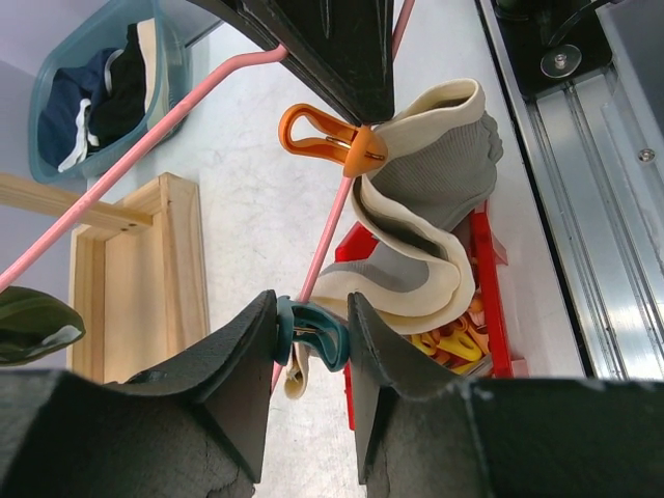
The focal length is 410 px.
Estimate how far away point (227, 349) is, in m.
0.091
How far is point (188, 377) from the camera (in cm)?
7.4
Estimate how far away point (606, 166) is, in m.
0.315
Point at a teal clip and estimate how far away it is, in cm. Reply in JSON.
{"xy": [305, 324], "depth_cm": 14.8}
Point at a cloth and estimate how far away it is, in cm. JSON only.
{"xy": [79, 88], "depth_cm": 67.5}
